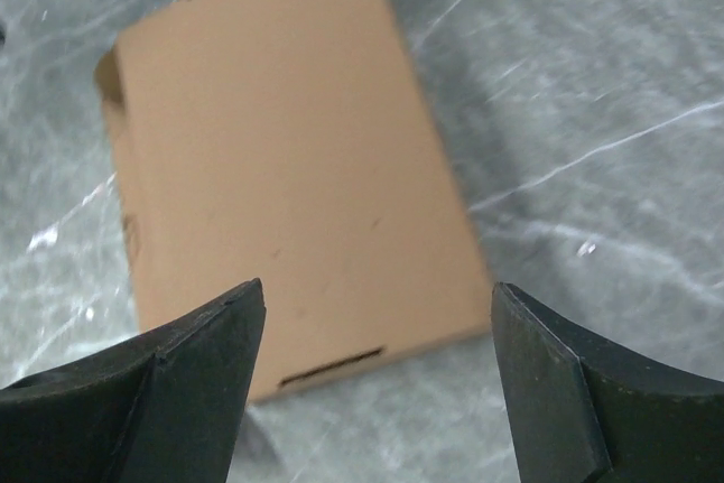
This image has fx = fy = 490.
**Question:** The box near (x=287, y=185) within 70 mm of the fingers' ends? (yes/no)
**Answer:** no

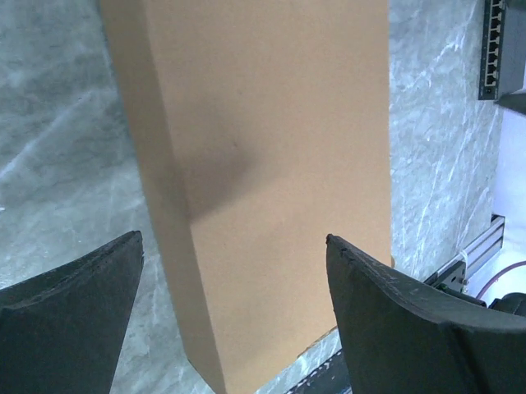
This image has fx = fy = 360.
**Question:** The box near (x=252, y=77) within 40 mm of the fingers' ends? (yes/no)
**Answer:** no

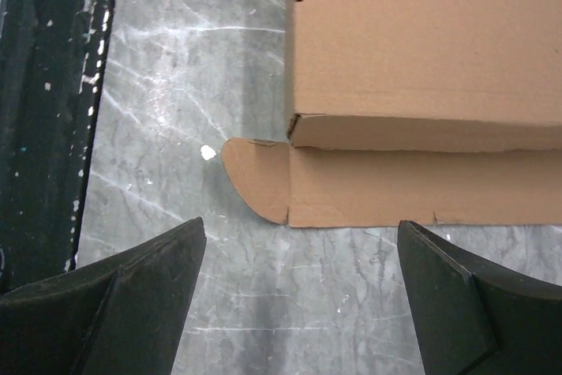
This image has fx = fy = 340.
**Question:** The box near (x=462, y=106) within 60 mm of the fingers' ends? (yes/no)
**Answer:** no

